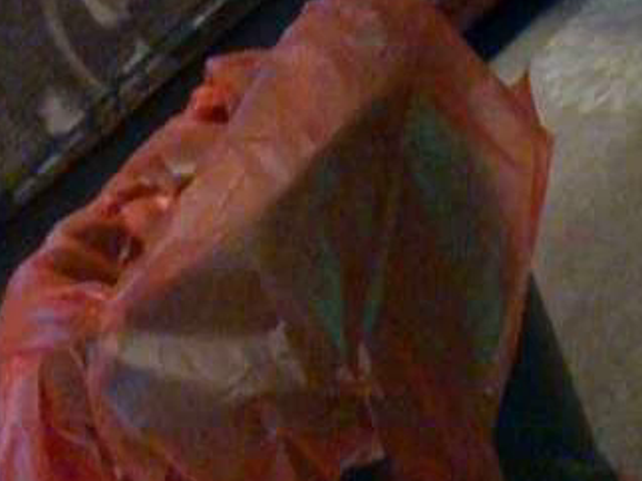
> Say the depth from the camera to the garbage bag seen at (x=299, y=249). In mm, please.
Looks like 218 mm.
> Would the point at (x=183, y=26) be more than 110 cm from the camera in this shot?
no
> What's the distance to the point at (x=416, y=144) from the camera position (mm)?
That's 234 mm.
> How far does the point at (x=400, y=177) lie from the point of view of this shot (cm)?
The camera is 23.1 cm from the point at (x=400, y=177).
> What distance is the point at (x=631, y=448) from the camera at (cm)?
39.4 cm or so.
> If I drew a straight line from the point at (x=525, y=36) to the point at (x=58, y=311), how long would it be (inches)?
It comes to 35.6 in.
